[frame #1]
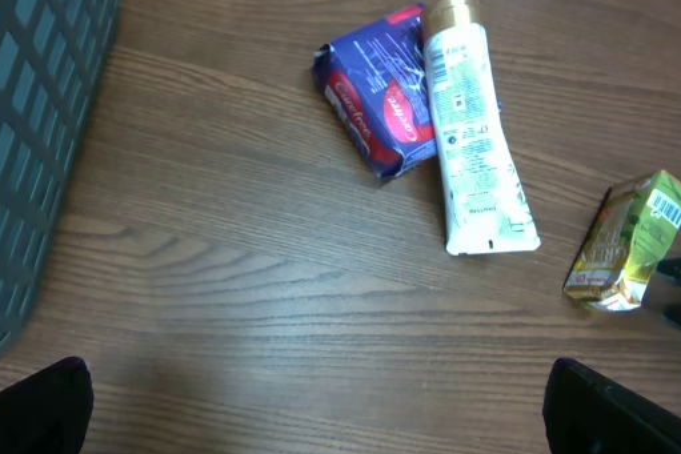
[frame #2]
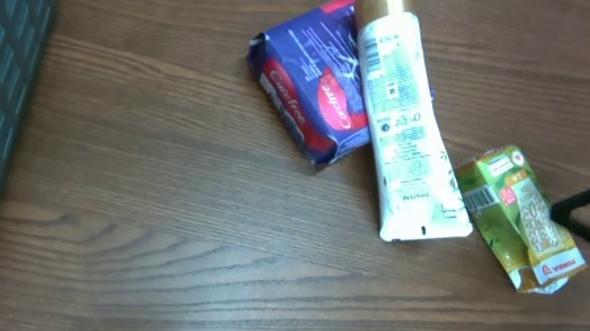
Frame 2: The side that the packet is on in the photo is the right.
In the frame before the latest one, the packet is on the right.
